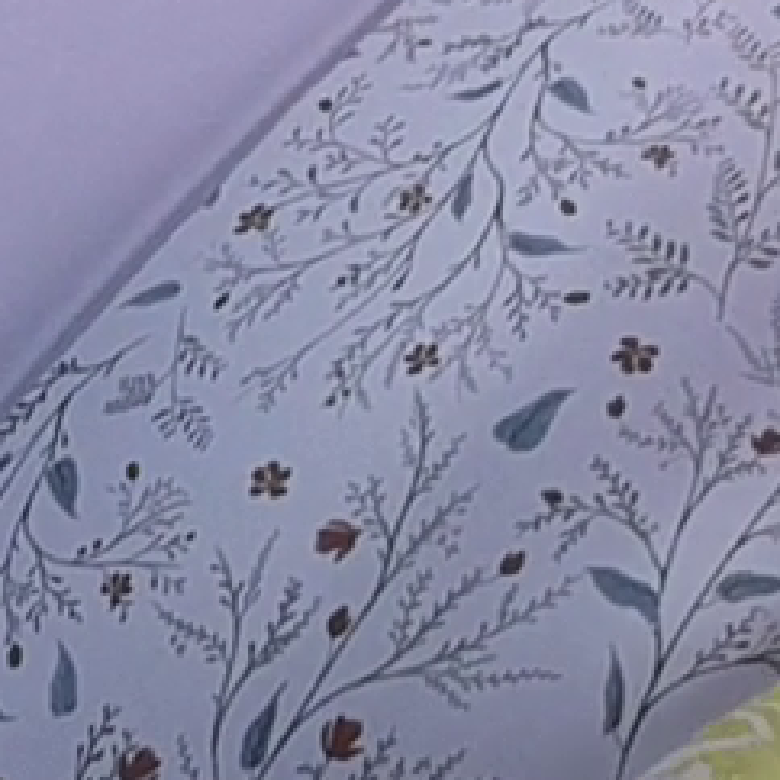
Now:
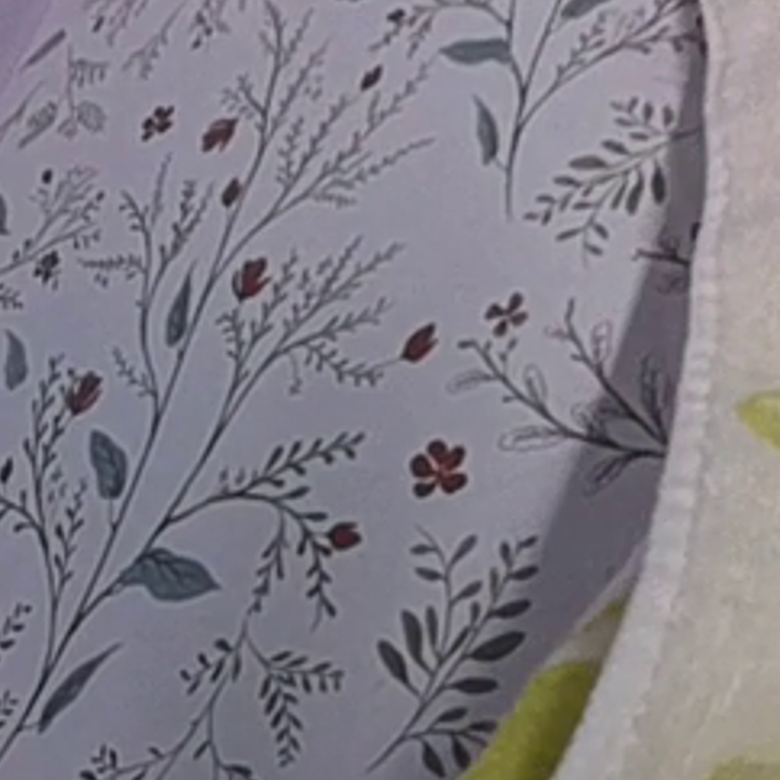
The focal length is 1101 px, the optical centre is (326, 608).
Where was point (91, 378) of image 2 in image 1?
[149, 756]
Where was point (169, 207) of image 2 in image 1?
[266, 599]
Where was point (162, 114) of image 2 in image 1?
[277, 473]
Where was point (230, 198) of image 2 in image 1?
[336, 627]
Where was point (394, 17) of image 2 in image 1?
[550, 498]
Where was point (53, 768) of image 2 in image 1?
out of view
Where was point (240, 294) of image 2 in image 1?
[327, 750]
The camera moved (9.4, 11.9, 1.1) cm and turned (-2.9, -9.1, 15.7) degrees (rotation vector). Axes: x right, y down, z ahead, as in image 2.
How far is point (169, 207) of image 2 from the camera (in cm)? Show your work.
In image 1: (266, 599)
Lens distortion: too large to triangulate
Depth by eye ≈ 37.4 cm
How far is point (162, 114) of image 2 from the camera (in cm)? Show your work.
In image 1: (277, 473)
Lens distortion: too large to triangulate
Depth by eye ≈ 39.3 cm
